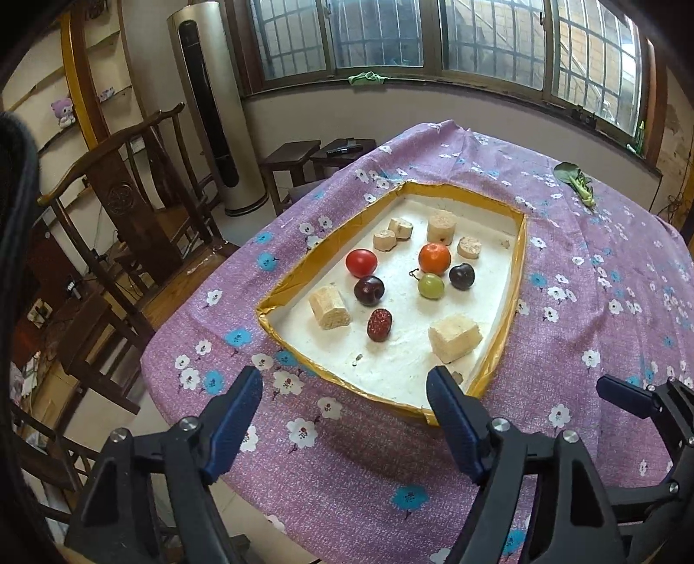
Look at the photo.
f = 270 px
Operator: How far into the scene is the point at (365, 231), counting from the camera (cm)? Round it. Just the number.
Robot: 33
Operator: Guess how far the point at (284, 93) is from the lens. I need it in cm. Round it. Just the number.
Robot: 135
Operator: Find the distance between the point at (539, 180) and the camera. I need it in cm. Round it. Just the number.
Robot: 42
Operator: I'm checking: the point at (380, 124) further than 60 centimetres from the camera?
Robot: yes
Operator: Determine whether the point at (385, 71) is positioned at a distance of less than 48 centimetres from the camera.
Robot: no
